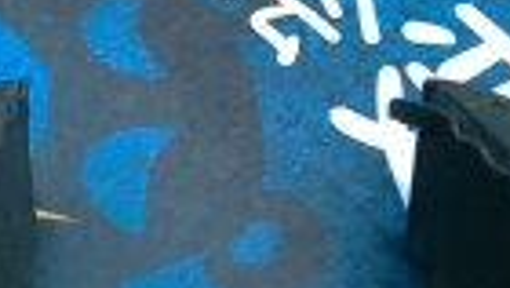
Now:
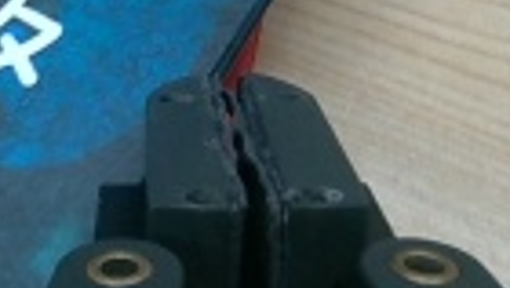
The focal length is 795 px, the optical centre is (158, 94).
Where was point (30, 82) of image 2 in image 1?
out of view
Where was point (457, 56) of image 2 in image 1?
out of view
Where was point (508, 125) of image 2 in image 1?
out of view
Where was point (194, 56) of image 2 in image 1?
out of view
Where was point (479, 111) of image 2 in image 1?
out of view
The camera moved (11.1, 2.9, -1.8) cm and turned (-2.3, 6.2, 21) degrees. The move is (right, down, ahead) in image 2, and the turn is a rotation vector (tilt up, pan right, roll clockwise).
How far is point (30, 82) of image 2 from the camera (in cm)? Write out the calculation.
Match in image 1: out of view, so can't triangulate
Depth ≈ 10.0 cm
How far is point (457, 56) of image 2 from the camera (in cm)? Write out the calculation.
Match in image 1: out of view, so can't triangulate
Depth ≈ 13.9 cm
